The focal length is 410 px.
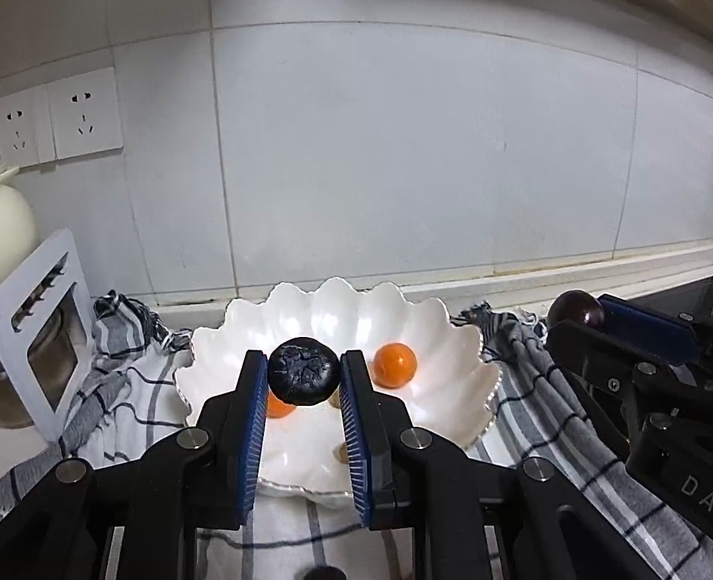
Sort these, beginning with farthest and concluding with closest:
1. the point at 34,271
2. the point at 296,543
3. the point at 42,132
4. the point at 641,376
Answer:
the point at 42,132, the point at 34,271, the point at 296,543, the point at 641,376

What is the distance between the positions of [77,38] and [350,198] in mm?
359

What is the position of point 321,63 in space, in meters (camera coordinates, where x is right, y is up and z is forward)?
(-0.031, 0.230, 0.369)

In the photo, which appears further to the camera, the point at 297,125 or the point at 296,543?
the point at 297,125

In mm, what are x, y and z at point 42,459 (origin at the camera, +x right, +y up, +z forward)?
(-271, -161, 260)

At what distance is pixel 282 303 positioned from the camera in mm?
450

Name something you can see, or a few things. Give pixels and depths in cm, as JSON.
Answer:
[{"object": "white scalloped bowl", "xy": [465, 338], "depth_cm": 39.6}, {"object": "orange kumquat", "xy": [394, 364], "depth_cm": 39.1}]

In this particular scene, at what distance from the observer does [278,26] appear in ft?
1.116

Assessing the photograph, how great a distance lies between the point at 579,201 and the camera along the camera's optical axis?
0.521 meters

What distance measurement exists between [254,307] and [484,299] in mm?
307

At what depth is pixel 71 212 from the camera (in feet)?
1.245

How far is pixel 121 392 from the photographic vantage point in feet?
1.176

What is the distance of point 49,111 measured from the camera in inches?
12.37

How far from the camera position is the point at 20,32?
26.0cm

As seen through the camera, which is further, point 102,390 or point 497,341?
point 497,341

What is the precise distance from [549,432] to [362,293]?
0.259 m

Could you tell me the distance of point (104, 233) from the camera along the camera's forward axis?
403 millimetres

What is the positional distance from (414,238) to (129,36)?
1.313 ft
